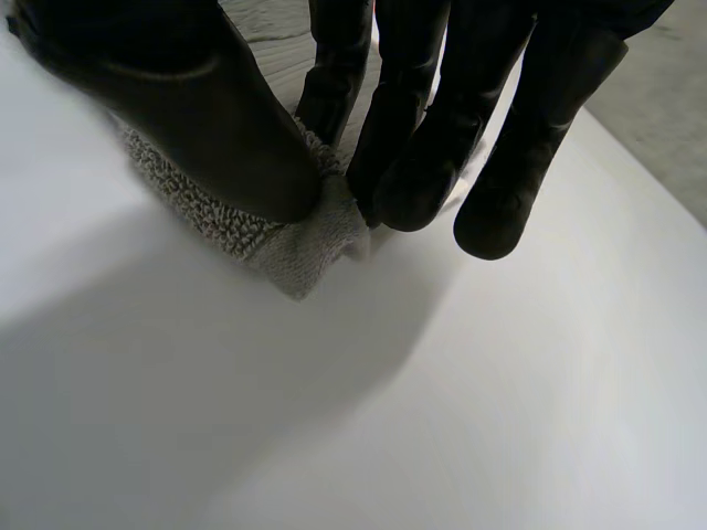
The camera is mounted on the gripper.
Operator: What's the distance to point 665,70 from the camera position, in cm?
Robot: about 49.7 cm
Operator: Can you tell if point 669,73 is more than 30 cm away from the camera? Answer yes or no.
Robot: yes
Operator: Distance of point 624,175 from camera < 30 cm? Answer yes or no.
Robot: no
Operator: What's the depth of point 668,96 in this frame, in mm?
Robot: about 505 mm
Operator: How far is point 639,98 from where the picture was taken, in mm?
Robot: about 521 mm
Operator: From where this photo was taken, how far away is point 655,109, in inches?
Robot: about 20.3 in
